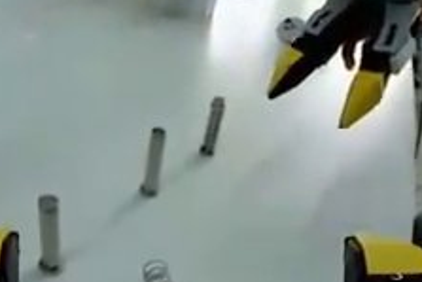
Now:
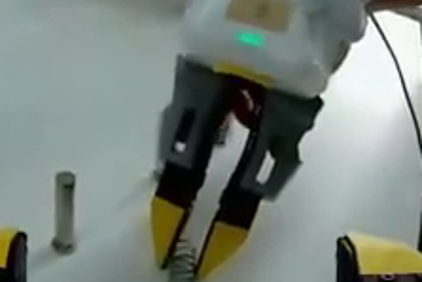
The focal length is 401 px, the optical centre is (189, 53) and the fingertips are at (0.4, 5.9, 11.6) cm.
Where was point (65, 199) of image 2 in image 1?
[48, 223]
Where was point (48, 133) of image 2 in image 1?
[34, 150]
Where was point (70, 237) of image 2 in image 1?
[57, 259]
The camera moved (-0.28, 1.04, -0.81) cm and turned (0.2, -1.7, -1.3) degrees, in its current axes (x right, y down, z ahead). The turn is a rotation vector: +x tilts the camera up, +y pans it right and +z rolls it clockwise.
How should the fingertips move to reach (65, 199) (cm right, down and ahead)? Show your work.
In image 1: (48, 223)
Lens distortion: too large to triangulate
Depth ≈ 20.7 cm
Right of the camera ≈ -7.0 cm
Down from the camera ≈ 8.2 cm
From the fingertips = (right, down, depth) - fingertips = (-7.0, 8.2, 20.7) - (0.4, 5.9, 11.6) = (-7.4, 2.3, 9.1) cm
If I closed now, would that point be between the fingertips? no
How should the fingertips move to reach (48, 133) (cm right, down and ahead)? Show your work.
In image 1: (34, 150)
Lens distortion: too large to triangulate
Depth ≈ 34.5 cm
Right of the camera ≈ -12.9 cm
Down from the camera ≈ 7.3 cm
From the fingertips = (right, down, depth) - fingertips = (-12.9, 7.3, 34.5) - (0.4, 5.9, 11.6) = (-13.3, 1.4, 22.9) cm
If I closed now, would that point be between the fingertips? no
